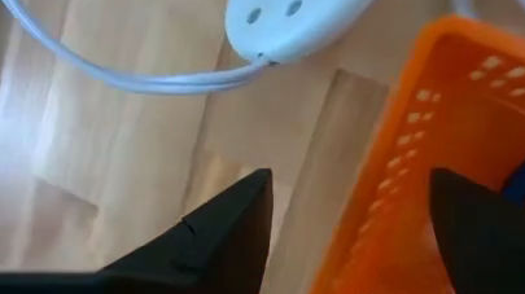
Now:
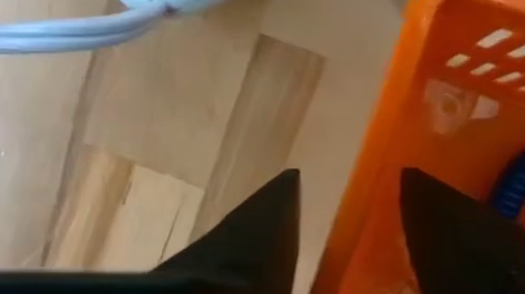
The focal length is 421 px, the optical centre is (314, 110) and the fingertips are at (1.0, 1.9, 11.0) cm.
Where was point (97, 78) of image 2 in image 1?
[213, 102]
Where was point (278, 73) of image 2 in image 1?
[351, 97]
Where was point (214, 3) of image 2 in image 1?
[303, 58]
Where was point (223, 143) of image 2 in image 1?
[308, 150]
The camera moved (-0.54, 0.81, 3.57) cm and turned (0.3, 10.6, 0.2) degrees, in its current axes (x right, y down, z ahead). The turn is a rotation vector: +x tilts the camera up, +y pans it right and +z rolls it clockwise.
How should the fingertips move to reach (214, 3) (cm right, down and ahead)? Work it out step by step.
In image 1: (303, 58)
Lens distortion: small
Corrected for the turn = (303, 58) rotated by (-0.3, -10.6, -0.2) degrees = (224, 59)
Disparity in y = 59 − 3 = 56 px
Pixels from centre = 59 − 110 = -51 px
Depth = (focal length × move down − pixels from centre × move ahead) ÷ disparity = (421 × 0.81 − (-51) × 3.57) ÷ 56 = (341.01 − (-182.07)) ÷ 56 = 523.08 ÷ 56 = 9.3 cm
Right of the camera = (x − centre x) × depth ÷ focal length = (214 − 314) × 9.3 ÷ 421 = -2.2 cm
Down from the camera = (y − centre y) × depth ÷ focal length = (3 − 110) × 9.3 ÷ 421 = -2.4 cm
Offset = (right, down, depth) − fingertips = (-2.2, -2.4, 9.3) − (1.0, 1.9, 11.0) = (-3.2, -4.3, -1.7) cm
Between the fingers? no
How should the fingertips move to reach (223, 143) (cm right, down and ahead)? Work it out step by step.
In image 1: (308, 150)
Lens distortion: small, but the point shifts too little to triangulate reliably
Estimated depth ≈ 13.3 cm
Right of the camera = (x − centre x) × depth ÷ focal length = (223 − 314) × 13.3 ÷ 421 = -2.9 cm
Down from the camera = (y − centre y) × depth ÷ focal length = (143 − 110) × 13.3 ÷ 421 = 1.0 cm
Offset = (right, down, depth) − fingertips = (-2.9, 1.0, 13.3) − (1.0, 1.9, 11.0) = (-3.9, -0.9, 2.3) cm
Between the fingers? no
